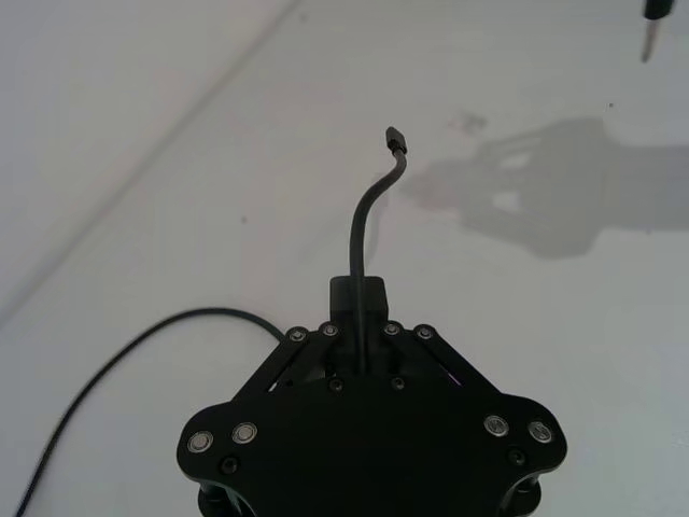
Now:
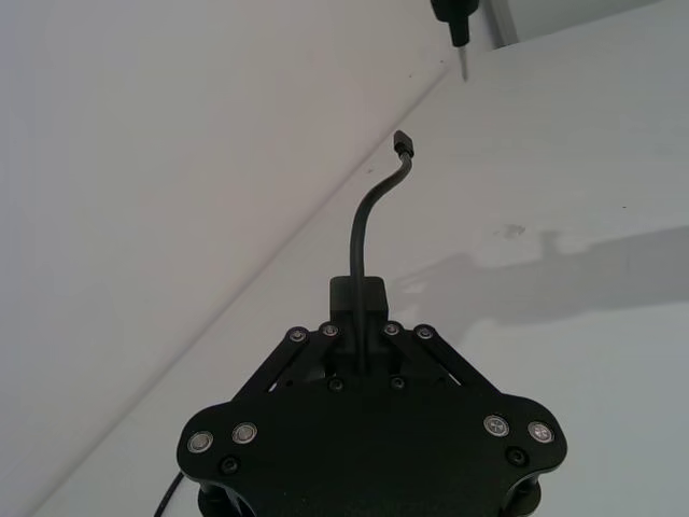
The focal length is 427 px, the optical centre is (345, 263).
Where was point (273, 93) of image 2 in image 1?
out of view
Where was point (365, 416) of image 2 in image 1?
on the gripper
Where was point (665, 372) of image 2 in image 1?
[623, 331]
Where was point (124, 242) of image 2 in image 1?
out of view
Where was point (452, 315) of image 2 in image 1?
[387, 230]
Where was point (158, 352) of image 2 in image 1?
[42, 248]
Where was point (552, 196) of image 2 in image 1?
[525, 79]
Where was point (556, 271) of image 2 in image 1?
[515, 186]
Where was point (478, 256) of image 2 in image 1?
[425, 154]
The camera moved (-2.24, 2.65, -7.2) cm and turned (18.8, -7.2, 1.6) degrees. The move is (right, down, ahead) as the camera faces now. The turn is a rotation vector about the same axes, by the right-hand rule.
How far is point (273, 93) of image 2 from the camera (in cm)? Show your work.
In image 1: out of view, so can't triangulate
Depth by eye ≈ 56.6 cm
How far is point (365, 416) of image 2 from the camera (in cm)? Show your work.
In image 1: it moves with the camera, so can't triangulate
Depth by eye ≈ 10.3 cm
